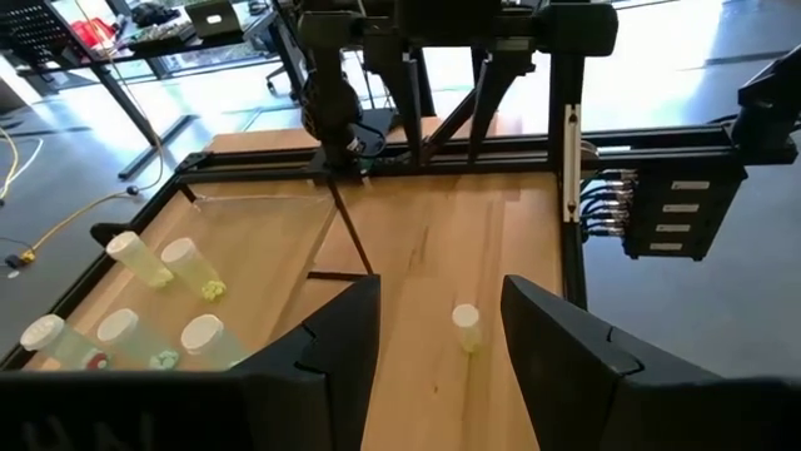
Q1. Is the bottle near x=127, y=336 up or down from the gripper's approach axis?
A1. You'd move down.

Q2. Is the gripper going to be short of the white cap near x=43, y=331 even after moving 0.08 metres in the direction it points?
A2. Yes.

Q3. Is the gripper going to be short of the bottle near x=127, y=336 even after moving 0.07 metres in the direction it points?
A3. Yes.

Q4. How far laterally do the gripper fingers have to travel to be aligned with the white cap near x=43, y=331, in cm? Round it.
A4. It comes to 28 centimetres left.

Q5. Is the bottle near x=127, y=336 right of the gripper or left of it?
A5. I'm going with left.

